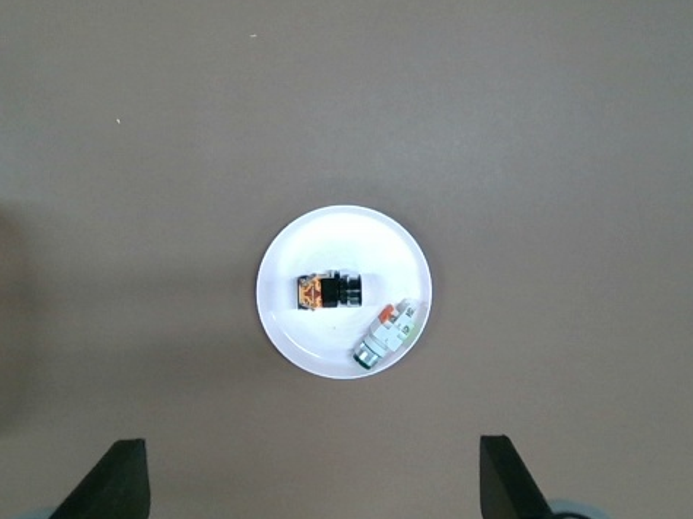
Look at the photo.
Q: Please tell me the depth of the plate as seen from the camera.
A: About 0.61 m
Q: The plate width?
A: About 0.18 m
